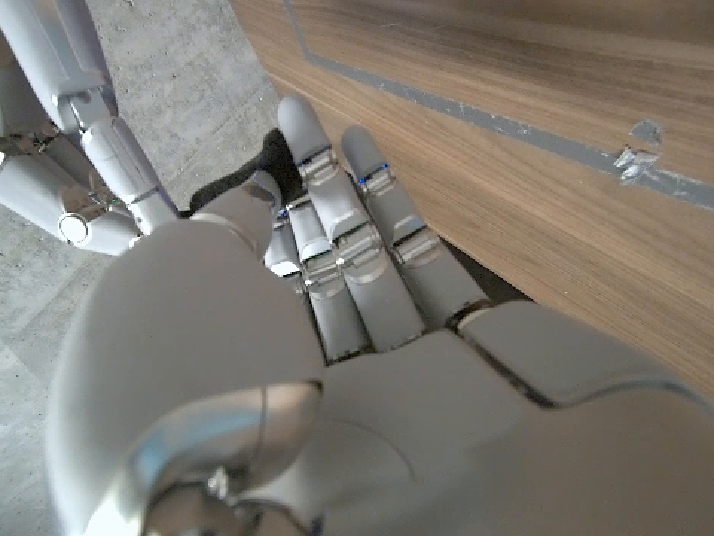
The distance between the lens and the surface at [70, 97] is 111 millimetres.
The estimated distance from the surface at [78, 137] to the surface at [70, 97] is 14 millimetres.
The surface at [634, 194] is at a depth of 271 millimetres.
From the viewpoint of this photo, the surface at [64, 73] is 107 millimetres away.
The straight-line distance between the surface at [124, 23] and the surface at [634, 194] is 688 millimetres.
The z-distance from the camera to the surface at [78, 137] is 118 millimetres.
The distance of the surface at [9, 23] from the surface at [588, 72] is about 295 millimetres.
